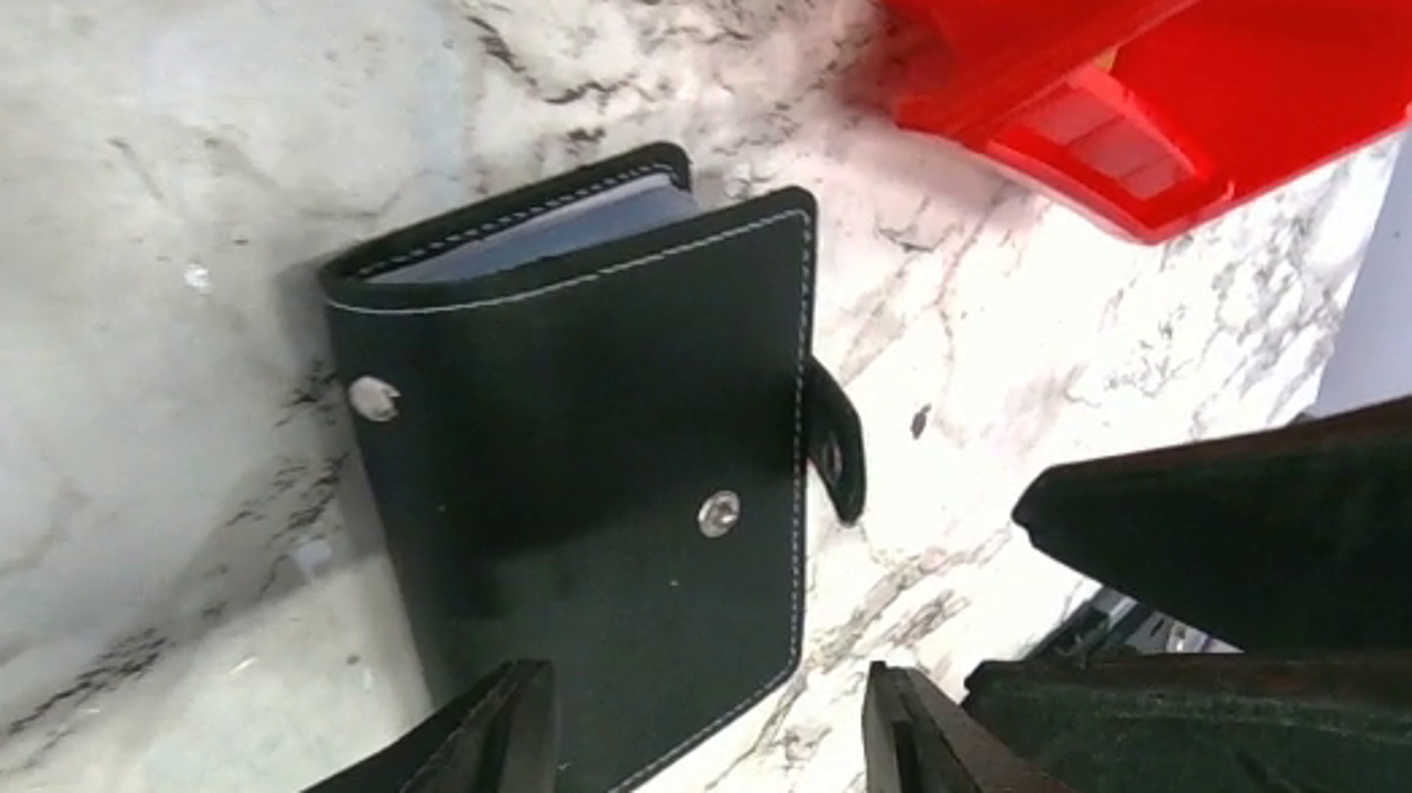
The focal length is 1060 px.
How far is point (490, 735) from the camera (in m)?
0.12
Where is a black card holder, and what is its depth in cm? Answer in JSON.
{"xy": [595, 405], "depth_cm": 15.6}
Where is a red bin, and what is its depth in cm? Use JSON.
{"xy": [1159, 63], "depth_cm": 25.6}
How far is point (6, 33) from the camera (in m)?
0.11
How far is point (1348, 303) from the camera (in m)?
0.64
